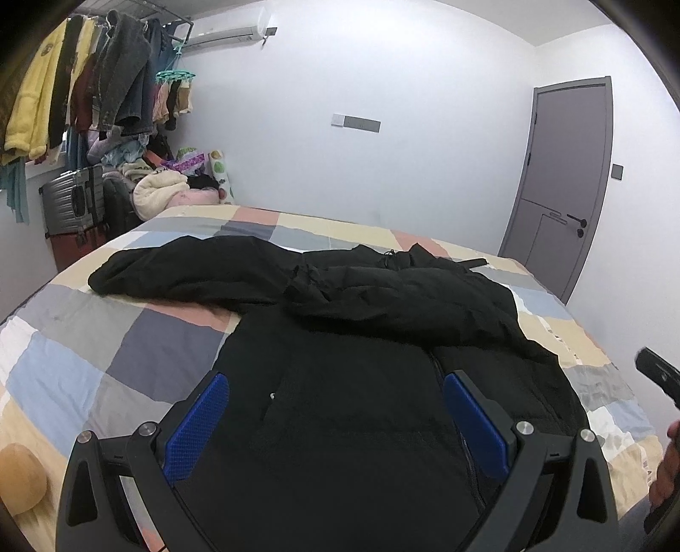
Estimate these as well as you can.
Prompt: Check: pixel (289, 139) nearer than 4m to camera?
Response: Yep

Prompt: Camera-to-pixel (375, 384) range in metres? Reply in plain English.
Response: From the lens, pixel (375, 384) is about 0.30m away.

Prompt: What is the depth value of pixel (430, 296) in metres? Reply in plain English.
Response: In camera coordinates, pixel (430, 296) has a depth of 0.40m.

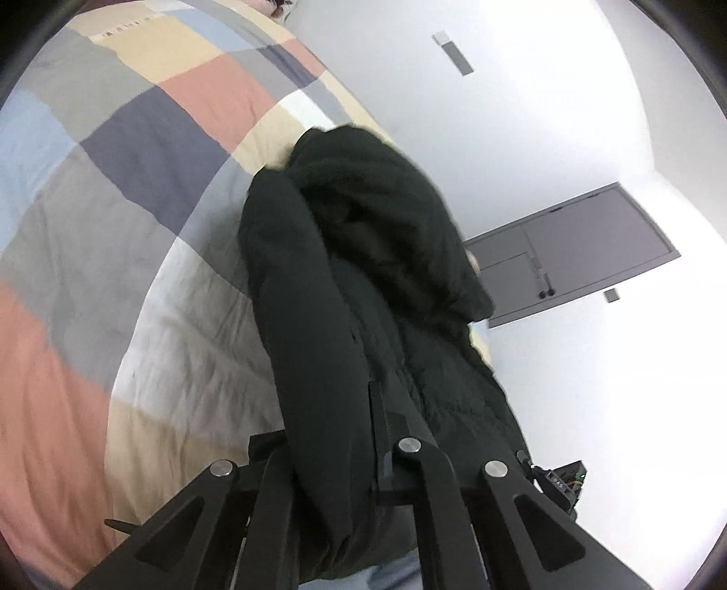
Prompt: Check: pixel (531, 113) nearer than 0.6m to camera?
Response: Nope

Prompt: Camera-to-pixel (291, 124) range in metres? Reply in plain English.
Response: From the lens, pixel (291, 124) is about 0.44m away.

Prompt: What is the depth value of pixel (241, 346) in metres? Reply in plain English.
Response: In camera coordinates, pixel (241, 346) has a depth of 0.26m.

